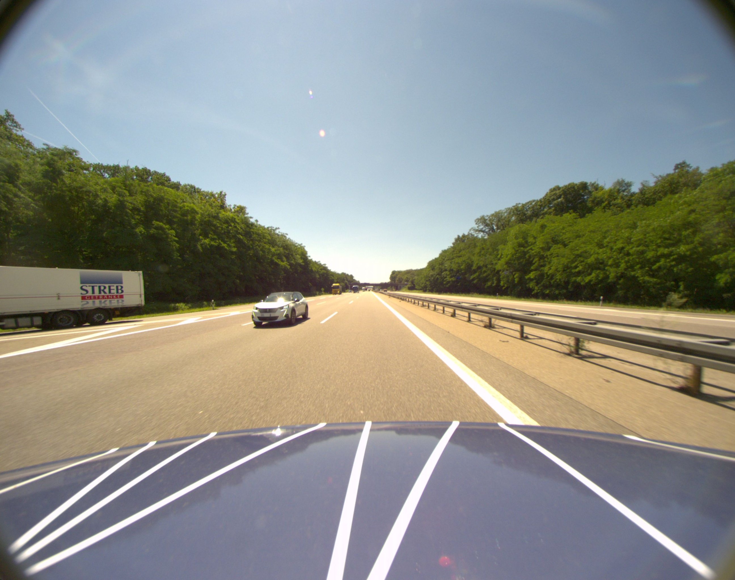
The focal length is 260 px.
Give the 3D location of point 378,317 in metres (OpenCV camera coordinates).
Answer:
(0.54, 1.40, 14.46)

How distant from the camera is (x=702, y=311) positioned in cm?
2108

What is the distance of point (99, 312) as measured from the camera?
15.5 meters

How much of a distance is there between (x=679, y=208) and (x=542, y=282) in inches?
640

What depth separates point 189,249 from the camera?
35.7 m

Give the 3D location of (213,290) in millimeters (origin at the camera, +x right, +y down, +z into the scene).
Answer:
(-22936, -366, 37954)

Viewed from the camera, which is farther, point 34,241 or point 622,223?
point 622,223

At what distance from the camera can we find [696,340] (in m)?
8.13

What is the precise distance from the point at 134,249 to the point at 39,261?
734cm

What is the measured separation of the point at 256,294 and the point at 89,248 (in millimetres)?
27333

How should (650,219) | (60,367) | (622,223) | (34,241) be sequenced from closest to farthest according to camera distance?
(60,367)
(34,241)
(650,219)
(622,223)

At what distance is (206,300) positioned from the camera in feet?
124

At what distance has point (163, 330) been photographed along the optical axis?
12146 mm

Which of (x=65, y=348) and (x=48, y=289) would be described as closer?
(x=65, y=348)

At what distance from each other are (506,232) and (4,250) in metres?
74.9

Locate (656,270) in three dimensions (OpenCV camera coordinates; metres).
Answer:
(33.55, -2.66, 30.09)

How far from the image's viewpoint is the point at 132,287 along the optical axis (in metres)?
17.1

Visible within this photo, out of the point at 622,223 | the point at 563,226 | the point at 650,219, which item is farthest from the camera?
the point at 563,226

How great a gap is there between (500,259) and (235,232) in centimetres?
5275

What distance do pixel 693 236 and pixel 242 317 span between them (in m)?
45.2

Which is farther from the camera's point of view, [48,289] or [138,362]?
[48,289]

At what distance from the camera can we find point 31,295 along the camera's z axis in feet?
42.9

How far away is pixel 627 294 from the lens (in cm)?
3251
